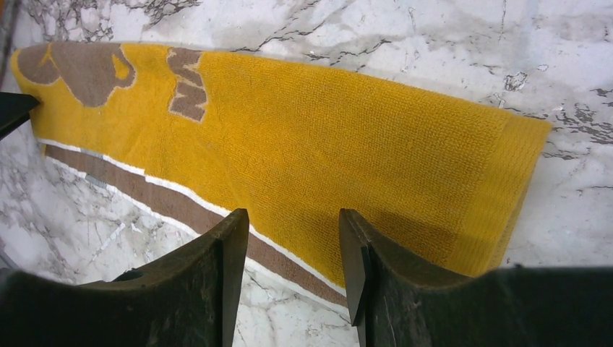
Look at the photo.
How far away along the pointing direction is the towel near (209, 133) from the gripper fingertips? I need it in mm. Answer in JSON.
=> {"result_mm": 84}
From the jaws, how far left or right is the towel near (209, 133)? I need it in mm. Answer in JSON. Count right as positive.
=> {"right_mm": -62}
